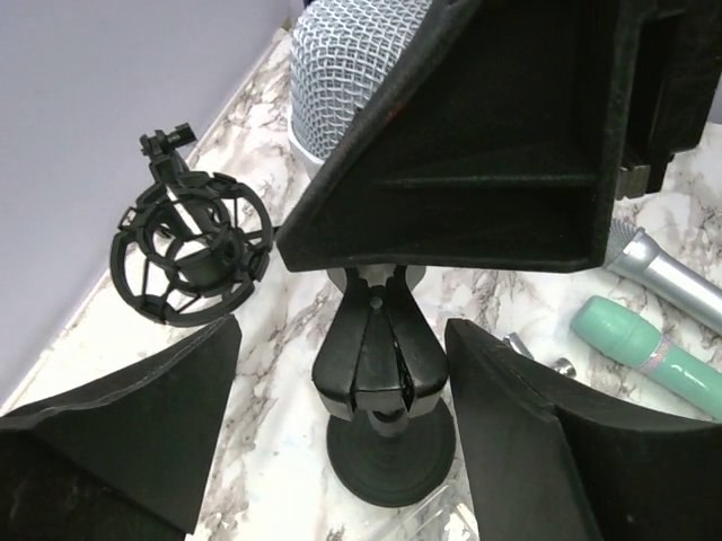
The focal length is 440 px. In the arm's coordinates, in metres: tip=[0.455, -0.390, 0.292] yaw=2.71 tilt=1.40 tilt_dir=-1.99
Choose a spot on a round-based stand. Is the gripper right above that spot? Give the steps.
Round-based stand: pixel (392, 472)
Spot straight below the gripper: (345, 331)
Offset right in the image: about 0.009 m
Offset up in the image: about -0.018 m
Image right, in the arm's axes = (cos(yaw), sin(yaw)) = (cos(2.71), sin(2.71)) = (-0.908, 0.418)
Image up, in the arm's axes = (-sin(yaw), cos(yaw)) = (-0.418, -0.908)
Move = offset right * image right + offset up * image up = 0.009 * (-0.908, 0.418) + (-0.018) * (-0.418, -0.908) = (-0.001, 0.020) m
Goal = tip + move = (0.455, -0.390) + (-0.001, 0.020) = (0.454, -0.370) m
Distance to move = sqrt((-0.001)^2 + 0.020^2) = 0.02002 m
Lined up (within 0.02 m)? 0.02002 >= 0.02, so no
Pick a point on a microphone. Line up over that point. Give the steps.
Microphone: pixel (635, 256)
Spot straight below the gripper: (345, 331)
Offset right in the image: about 0.241 m
Offset up in the image: about 0.160 m
Image right, in the arm's axes = (cos(yaw), sin(yaw)) = (cos(2.71), sin(2.71)) = (-0.908, 0.418)
Image up, in the arm's axes = (-sin(yaw), cos(yaw)) = (-0.418, -0.908)
Move = offset right * image right + offset up * image up = 0.241 * (-0.908, 0.418) + 0.160 * (-0.418, -0.908) = (-0.286, -0.045) m
Goal = tip + move = (0.455, -0.390) + (-0.286, -0.045) = (0.169, -0.435) m
Distance to move = sqrt((-0.286)^2 + (-0.045)^2) = 0.290 m
Lined up before the move (within 0.02 m)? 0.290 >= 0.02, so no
